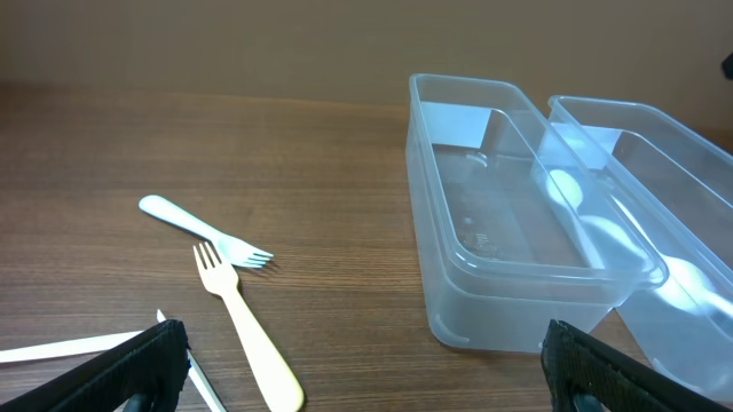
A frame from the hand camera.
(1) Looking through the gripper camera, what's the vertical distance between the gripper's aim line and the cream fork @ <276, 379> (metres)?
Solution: down: 0.133
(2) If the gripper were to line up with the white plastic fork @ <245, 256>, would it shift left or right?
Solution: left
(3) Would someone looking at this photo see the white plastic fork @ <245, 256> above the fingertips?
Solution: yes
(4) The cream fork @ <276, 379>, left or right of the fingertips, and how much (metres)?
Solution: left: 0.058
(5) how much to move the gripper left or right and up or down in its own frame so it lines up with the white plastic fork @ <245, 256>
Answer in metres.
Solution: left: 0.104, down: 0.107
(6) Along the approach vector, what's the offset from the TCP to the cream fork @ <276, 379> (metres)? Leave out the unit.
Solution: 0.095
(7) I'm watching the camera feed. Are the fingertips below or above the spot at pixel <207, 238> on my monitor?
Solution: below
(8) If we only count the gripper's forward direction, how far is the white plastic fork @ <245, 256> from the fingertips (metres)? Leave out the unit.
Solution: 0.196
